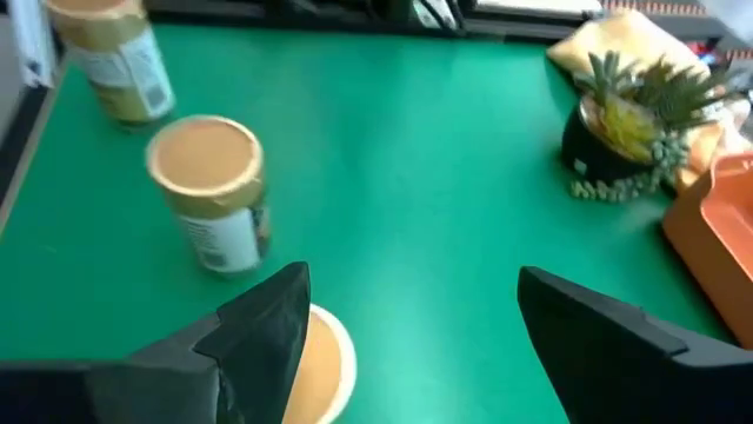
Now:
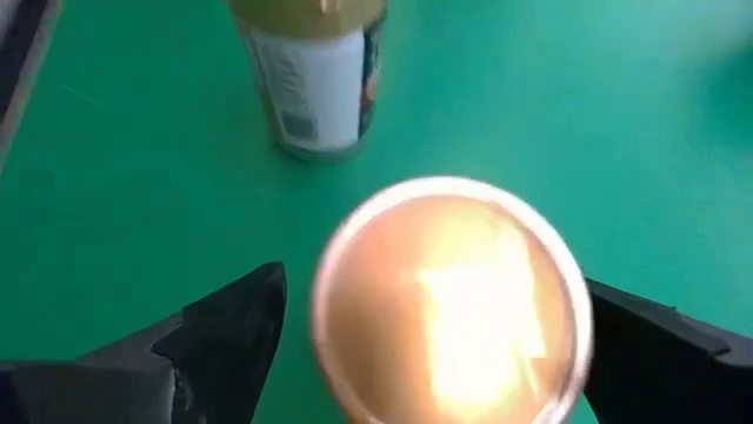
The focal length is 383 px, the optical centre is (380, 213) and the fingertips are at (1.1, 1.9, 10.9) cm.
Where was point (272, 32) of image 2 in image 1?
[190, 215]
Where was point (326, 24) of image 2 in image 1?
[220, 209]
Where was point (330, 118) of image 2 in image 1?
[235, 253]
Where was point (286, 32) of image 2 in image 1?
[198, 215]
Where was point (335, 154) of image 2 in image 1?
[244, 272]
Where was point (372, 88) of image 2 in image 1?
[264, 230]
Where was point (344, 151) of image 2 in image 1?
[249, 269]
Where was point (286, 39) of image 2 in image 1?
[198, 218]
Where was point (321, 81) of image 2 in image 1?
[225, 235]
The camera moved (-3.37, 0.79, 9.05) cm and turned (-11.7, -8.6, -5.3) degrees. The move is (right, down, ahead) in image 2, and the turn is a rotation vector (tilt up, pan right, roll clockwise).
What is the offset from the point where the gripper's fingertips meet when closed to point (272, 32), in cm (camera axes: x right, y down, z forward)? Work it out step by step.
In image 1: (190, 215)
Lens distortion: small
Corrected for the turn = (190, 215) rotated by (11.7, 8.6, 5.3) degrees = (258, 123)
Parallax in y = 123 - 32 = 91 px
Pixels from centre = 123 - 213 = -90 px
Depth = (focal length * move down - pixels from centre * move ahead) / parallax = (383 * 0.79 - (-90) * 9.05) / 91 = (302.57 - (-814.5)) / 91 = 1117.07 / 91 = 12.3 cm
Right of the camera = (x - centre x) * depth / focal length = (272 - 380) * 12.3 / 383 = -3.5 cm
Down from the camera = (y - centre y) * depth / focal length = (32 - 213) * 12.3 / 383 = -5.8 cm
Offset = (right, down, depth) - fingertips = (-3.5, -5.8, 12.3) - (1.1, 1.9, 10.9) = (-4.6, -7.7, 1.4) cm
Would the fingertips close on that exact spot? no
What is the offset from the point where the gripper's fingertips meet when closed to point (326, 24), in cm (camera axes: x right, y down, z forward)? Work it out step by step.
In image 1: (220, 209)
Lens distortion: small
Corrected for the turn = (220, 209) rotated by (11.7, 8.6, 5.3) degrees = (285, 120)
Parallax in y = 120 - 24 = 96 px
Pixels from centre = 120 - 213 = -93 px
Depth = (focal length * move down - pixels from centre * move ahead) / parallax = (383 * 0.79 - (-93) * 9.05) / 96 = (302.57 - (-841.65)) / 96 = 1144.22 / 96 = 11.9 cm
Right of the camera = (x - centre x) * depth / focal length = (326 - 380) * 11.9 / 383 = -1.7 cm
Down from the camera = (y - centre y) * depth / focal length = (24 - 213) * 11.9 / 383 = -5.9 cm
Offset = (right, down, depth) - fingertips = (-1.7, -5.9, 11.9) - (1.1, 1.9, 10.9) = (-2.8, -7.8, 1.0) cm
Would the fingertips close on that exact spot? no
